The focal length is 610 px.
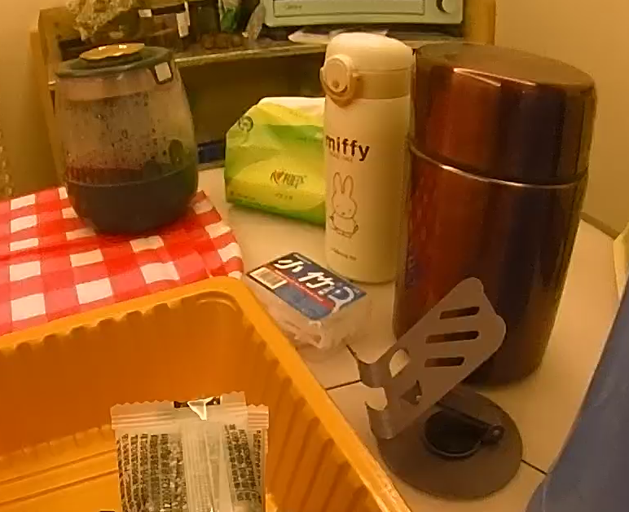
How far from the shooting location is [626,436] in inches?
8.17

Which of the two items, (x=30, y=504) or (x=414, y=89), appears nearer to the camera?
(x=30, y=504)

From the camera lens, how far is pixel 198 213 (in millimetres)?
559

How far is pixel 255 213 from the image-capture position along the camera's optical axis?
0.574 metres

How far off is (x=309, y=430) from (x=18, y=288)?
0.310 m

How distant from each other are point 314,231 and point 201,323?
224 mm

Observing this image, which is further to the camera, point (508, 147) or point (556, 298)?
point (556, 298)

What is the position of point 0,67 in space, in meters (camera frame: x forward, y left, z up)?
(1.184, 0.664, 0.452)

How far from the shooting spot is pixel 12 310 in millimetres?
429

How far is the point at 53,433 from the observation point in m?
0.312

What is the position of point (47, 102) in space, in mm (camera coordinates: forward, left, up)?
(1013, 467, 298)

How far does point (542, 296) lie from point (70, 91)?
1.287 feet

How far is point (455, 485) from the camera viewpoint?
11.95 inches

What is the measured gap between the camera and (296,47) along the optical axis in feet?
3.553

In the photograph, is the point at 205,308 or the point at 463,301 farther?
the point at 205,308

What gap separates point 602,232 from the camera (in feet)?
1.885

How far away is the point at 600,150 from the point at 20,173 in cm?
120.2
